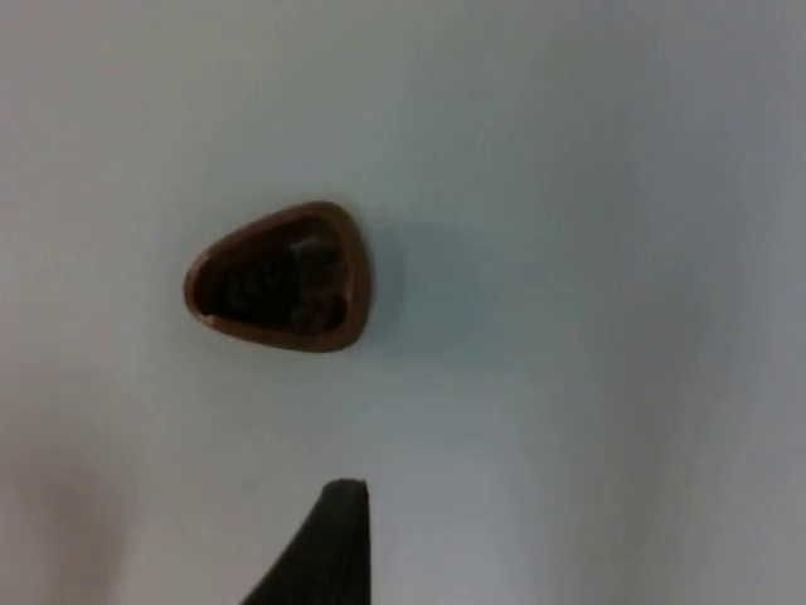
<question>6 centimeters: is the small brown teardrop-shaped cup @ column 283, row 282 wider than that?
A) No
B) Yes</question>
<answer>B</answer>
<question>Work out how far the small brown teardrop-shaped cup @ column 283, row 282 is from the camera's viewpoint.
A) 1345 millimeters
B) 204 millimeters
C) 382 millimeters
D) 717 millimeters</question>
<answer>C</answer>
